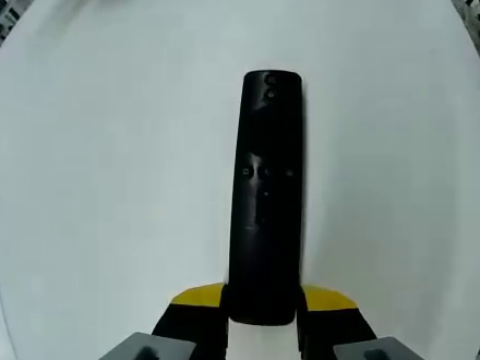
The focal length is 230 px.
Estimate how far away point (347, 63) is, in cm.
15.2
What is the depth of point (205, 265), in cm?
12.5
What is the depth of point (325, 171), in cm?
13.5
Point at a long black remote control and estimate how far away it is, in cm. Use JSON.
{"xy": [262, 288], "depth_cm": 10.1}
